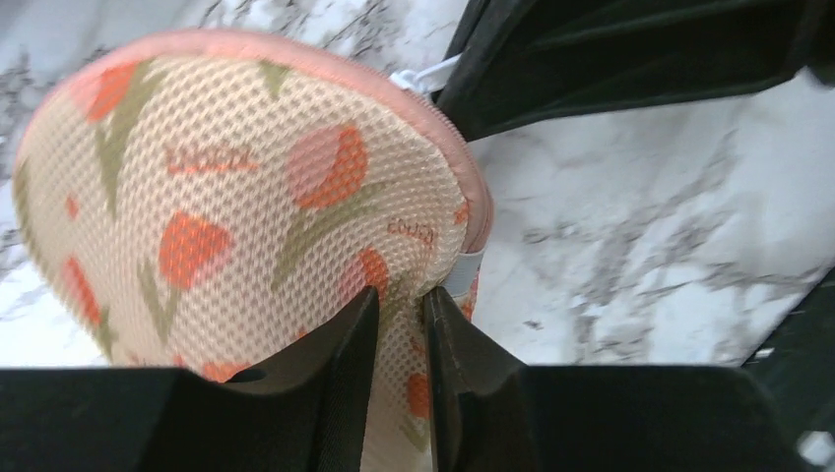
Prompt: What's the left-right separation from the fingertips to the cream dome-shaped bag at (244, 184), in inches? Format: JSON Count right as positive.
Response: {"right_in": -1.5}

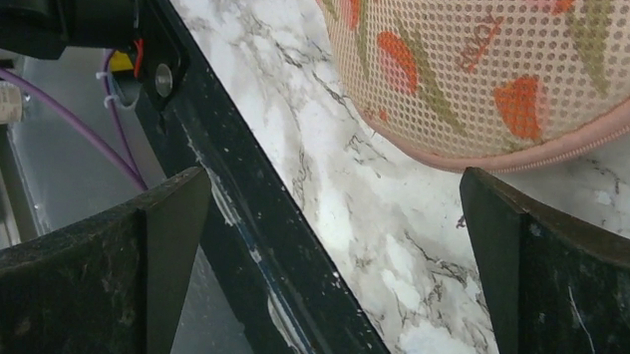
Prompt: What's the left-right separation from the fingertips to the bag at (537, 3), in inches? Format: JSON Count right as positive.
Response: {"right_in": 2.5}

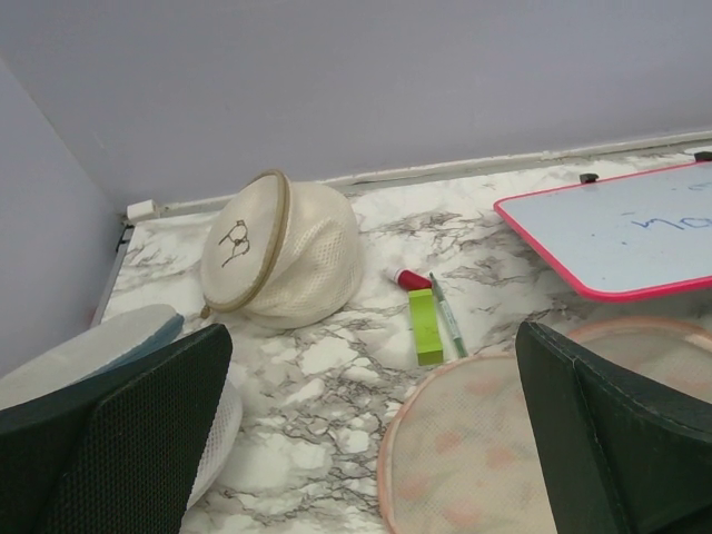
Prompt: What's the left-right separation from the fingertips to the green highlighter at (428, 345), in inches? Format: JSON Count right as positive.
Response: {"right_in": 1.6}

